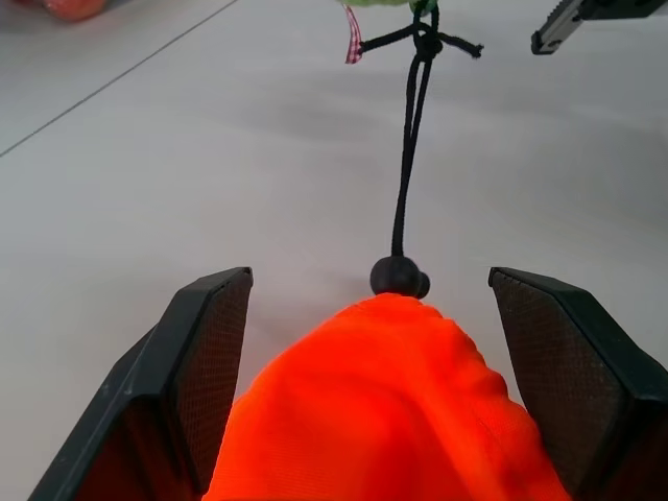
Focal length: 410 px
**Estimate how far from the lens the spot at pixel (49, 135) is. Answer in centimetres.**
23.8

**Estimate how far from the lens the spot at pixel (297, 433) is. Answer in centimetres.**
9.8

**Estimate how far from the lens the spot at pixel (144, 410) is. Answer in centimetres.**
5.8

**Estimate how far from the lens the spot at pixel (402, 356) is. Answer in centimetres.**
10.2

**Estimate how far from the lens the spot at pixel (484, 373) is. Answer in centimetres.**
9.6

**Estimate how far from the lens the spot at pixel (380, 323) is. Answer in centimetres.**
11.2

